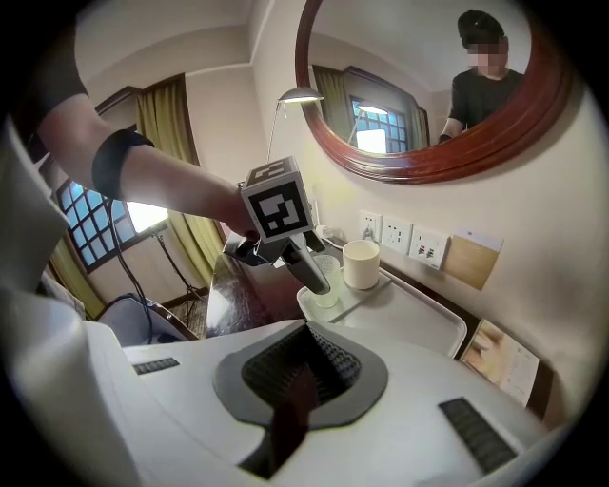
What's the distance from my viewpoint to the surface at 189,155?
Roughly 84.8 centimetres from the viewpoint.
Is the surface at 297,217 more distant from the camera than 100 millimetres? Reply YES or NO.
YES
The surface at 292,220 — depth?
About 15.3 centimetres.
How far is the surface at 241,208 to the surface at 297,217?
About 9.0 centimetres apart.
